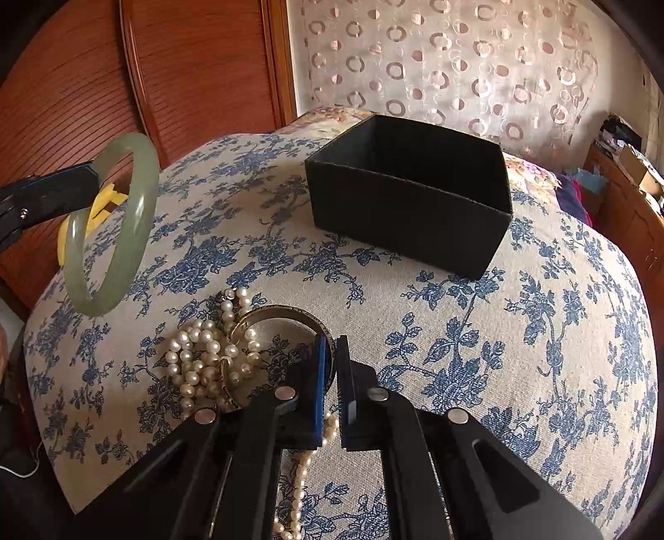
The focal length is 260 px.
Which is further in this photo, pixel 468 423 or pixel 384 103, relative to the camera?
pixel 384 103

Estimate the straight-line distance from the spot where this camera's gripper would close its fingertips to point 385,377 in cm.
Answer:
3.0

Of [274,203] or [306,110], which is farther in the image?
[306,110]

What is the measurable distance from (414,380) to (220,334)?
0.109m

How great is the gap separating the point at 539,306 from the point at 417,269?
9.6cm

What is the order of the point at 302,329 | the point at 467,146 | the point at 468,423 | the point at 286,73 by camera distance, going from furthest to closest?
the point at 286,73 > the point at 467,146 > the point at 302,329 > the point at 468,423

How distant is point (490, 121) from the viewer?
52.10 inches

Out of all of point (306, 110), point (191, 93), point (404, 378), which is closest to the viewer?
point (404, 378)

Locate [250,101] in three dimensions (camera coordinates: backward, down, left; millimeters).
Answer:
(-931, -827, 372)

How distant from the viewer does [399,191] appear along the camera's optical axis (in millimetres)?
132

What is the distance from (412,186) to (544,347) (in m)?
0.130

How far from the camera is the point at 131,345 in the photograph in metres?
0.134

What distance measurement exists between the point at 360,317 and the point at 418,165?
168 millimetres

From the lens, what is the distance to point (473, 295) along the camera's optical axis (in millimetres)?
144

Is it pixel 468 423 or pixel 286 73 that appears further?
pixel 286 73

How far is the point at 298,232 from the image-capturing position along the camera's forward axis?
0.189 m

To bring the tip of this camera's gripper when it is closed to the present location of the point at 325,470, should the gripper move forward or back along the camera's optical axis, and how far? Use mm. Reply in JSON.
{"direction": "back", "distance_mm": 37}

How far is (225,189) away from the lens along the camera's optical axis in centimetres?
24.3

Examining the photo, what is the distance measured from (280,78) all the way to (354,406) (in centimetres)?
143.7

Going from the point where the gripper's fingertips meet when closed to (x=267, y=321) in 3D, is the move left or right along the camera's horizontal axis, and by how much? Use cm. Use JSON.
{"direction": "left", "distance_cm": 3.8}

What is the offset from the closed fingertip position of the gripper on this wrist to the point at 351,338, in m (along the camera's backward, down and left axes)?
(-0.005, -0.005, -0.010)

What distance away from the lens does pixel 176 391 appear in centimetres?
11.6

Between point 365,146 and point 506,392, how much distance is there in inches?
8.68

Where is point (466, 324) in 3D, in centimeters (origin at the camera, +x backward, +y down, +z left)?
(-13.2, 2.6, -7.9)

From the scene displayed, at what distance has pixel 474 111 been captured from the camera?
133.5 centimetres

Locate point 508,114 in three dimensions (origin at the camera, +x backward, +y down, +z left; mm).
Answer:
(-1198, -1187, -1268)

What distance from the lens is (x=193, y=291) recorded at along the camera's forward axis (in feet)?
0.526
